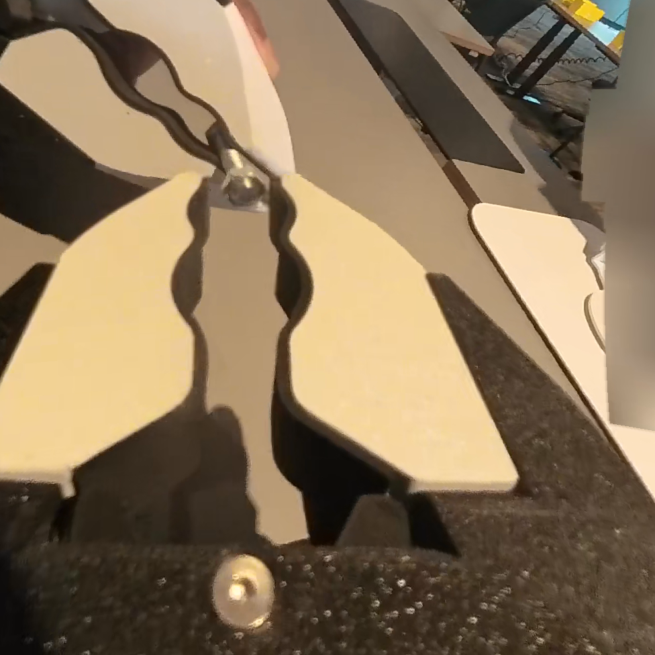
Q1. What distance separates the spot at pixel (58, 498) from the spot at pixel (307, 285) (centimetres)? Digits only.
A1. 4.7

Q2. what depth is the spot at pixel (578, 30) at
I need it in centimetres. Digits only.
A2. 418.1

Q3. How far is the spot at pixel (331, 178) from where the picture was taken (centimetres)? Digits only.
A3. 30.8

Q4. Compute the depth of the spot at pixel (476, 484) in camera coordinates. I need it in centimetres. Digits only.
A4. 7.0

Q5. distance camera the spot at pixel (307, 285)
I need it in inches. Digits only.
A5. 3.5

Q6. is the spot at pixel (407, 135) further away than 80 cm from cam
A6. no

